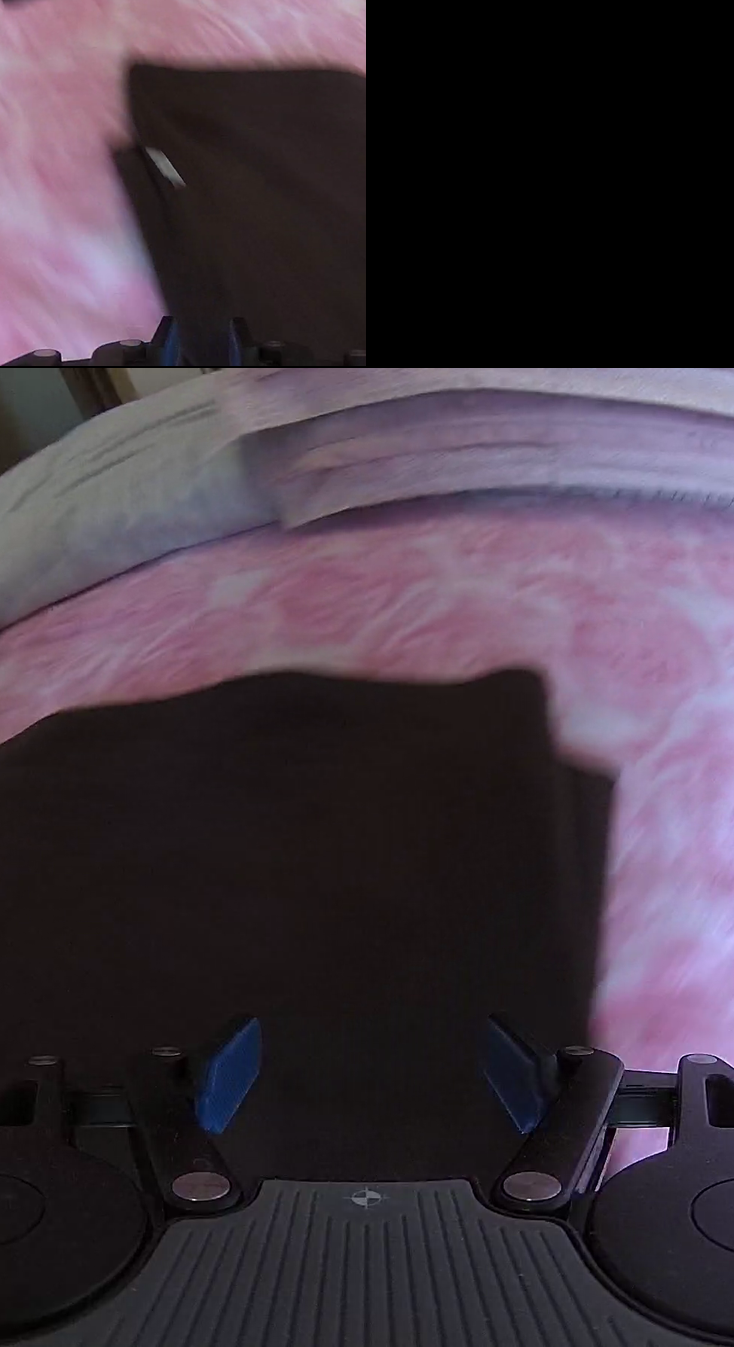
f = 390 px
Tell me the distance from the camera to the pale label seen at (164, 165). [cm] Return JSON. Answer: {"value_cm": 23.0}
Tell me the distance from the camera to the point at (314, 224). [cm] Return JSON. Answer: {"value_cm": 23.9}
Tell me the distance from the camera to the point at (130, 224). [cm] Return JSON. Answer: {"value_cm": 21.0}
Tell me the distance from the camera to the point at (89, 261). [cm] Return JSON. Answer: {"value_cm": 19.5}
Tell me the distance from the camera to the point at (225, 35). [cm] Return JSON. Answer: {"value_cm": 30.1}
